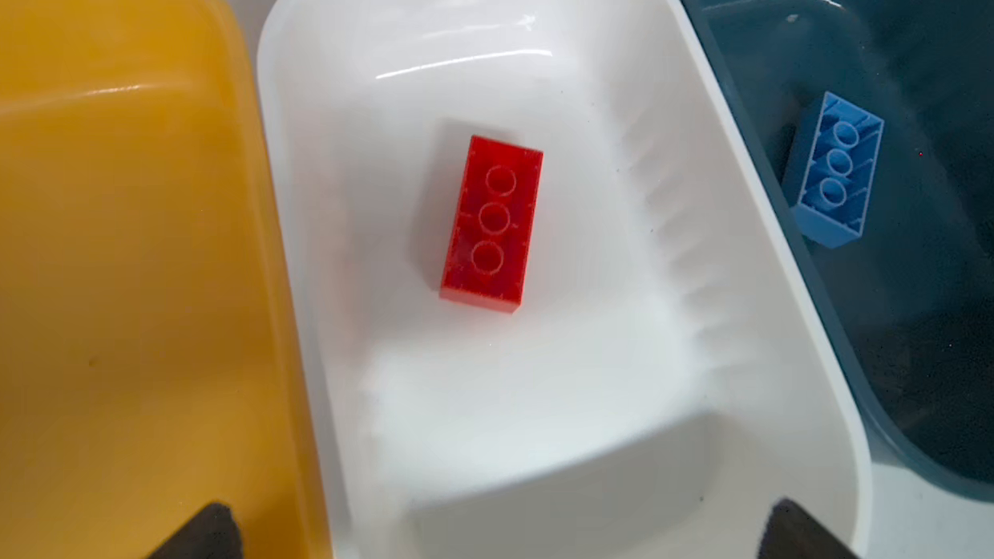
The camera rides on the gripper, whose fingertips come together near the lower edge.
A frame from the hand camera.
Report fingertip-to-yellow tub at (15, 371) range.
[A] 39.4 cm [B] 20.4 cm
B
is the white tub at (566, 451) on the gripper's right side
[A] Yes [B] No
A
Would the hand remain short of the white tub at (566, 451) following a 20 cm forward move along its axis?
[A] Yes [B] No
B
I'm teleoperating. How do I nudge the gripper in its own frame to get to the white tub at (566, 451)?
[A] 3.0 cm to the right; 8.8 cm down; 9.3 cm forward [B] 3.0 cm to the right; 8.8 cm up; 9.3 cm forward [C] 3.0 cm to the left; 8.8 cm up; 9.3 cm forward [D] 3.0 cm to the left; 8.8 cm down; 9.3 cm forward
A
